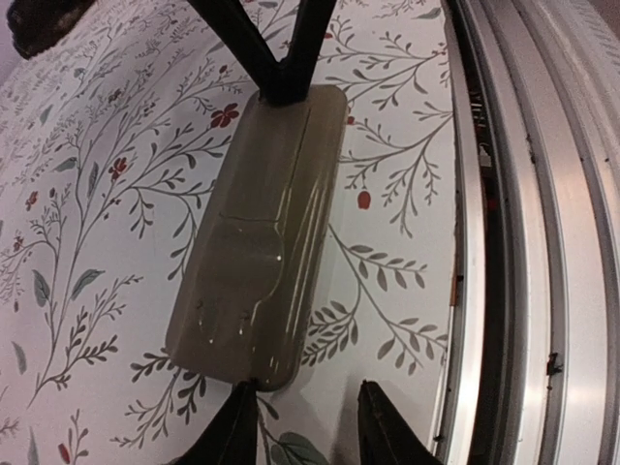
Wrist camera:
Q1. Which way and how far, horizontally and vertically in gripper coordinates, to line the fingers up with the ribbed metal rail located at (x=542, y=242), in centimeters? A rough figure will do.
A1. Right 9 centimeters, then up 3 centimeters.

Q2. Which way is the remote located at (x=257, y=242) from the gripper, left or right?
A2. Left.

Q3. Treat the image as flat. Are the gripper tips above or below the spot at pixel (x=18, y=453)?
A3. Above.

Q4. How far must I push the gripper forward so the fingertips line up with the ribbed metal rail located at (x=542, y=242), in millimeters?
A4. About 35 millimeters.

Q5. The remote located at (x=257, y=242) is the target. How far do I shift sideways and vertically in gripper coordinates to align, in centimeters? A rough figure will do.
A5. Left 2 centimeters, then up 4 centimeters.

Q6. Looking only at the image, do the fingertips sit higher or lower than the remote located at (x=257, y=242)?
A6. Lower.

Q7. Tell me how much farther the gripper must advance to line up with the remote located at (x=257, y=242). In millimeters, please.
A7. About 34 millimeters.

